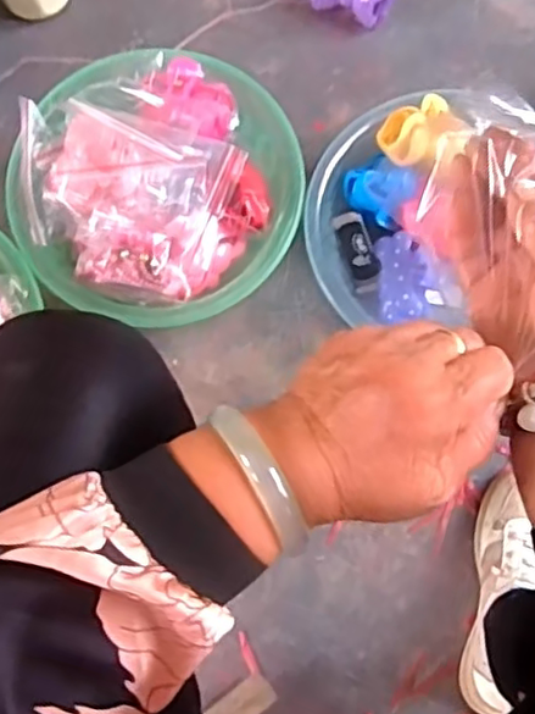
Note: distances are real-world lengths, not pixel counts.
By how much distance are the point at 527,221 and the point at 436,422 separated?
10.9cm

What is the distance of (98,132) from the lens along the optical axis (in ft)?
1.983

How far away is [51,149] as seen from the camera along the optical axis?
619 millimetres

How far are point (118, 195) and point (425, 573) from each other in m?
0.491

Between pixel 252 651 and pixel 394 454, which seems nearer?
pixel 394 454

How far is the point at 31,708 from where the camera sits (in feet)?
0.952

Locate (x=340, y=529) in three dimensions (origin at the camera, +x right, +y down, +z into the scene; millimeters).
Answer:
(79, 185, 799)

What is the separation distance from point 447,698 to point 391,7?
0.687 m

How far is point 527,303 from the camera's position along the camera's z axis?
34.0cm

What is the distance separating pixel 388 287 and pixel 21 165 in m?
0.320

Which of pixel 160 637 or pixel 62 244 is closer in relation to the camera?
pixel 160 637

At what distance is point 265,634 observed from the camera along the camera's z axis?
0.779 meters

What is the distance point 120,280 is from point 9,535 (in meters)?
0.326

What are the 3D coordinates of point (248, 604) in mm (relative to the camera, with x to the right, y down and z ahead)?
(-20, 260, 781)

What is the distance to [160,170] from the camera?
60.7cm

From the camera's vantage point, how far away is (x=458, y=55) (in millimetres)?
736

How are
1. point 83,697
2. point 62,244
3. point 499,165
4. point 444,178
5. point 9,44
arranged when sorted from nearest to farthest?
point 83,697, point 499,165, point 444,178, point 62,244, point 9,44

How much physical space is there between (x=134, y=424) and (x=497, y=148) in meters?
0.227

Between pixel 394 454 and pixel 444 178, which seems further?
pixel 444 178

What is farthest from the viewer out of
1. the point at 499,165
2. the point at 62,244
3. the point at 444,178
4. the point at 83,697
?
the point at 62,244

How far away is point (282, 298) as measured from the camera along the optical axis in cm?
66.9

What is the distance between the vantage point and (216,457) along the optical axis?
318 millimetres

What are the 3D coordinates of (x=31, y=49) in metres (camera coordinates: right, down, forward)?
(-0.227, -0.295, 0.725)
